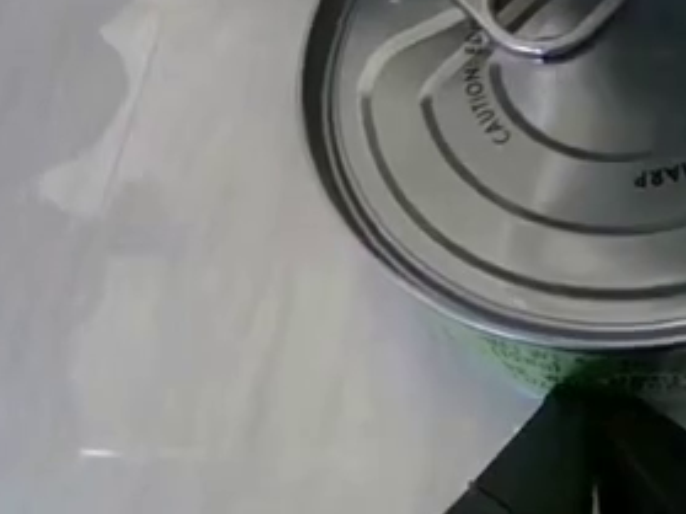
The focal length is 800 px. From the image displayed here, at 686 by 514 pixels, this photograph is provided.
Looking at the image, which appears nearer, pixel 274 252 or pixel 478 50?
pixel 478 50

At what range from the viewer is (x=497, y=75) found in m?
0.100

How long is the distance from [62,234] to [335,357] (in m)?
0.071

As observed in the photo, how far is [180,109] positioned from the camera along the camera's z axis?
0.593 ft

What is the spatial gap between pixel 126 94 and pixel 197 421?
8.3cm

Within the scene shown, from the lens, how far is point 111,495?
14.3 centimetres

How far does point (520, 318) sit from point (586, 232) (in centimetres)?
1.3

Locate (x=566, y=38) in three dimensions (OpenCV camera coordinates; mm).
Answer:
(28, -27, 96)

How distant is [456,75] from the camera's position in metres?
0.103

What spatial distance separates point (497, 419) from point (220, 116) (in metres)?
0.091

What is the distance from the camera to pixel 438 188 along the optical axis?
9.9 centimetres

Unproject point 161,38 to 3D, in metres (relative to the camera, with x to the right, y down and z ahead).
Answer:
(-0.039, -0.049, 0.194)

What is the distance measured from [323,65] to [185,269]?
0.198 feet

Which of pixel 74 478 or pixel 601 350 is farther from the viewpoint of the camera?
pixel 74 478

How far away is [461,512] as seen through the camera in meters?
0.068

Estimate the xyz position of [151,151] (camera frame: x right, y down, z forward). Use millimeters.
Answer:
(-38, -22, 178)

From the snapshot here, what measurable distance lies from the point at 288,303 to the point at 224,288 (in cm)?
1.4

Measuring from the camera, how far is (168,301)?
157 mm

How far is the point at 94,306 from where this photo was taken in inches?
6.47

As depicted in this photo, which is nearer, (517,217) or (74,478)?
(517,217)

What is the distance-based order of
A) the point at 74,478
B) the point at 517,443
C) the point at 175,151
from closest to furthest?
the point at 517,443, the point at 74,478, the point at 175,151

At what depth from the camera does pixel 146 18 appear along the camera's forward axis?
0.200m

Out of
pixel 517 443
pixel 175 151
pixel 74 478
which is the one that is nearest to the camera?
pixel 517 443
